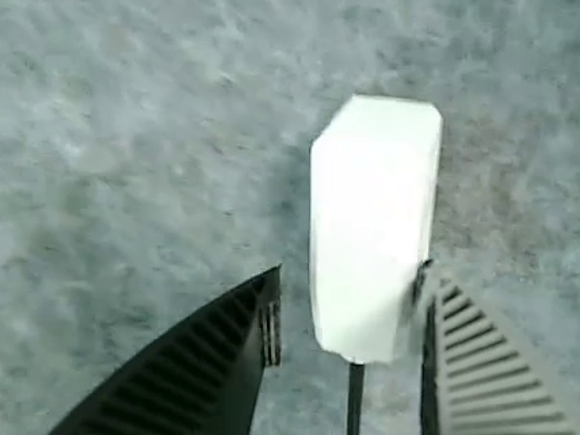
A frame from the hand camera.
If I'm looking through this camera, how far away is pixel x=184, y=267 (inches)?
5.9

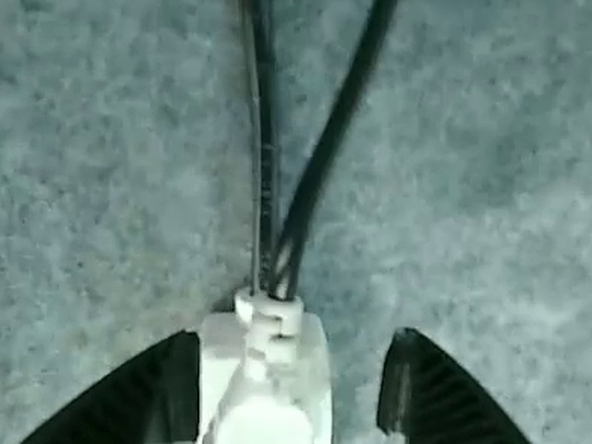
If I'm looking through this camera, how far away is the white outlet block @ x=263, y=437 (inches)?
5.5

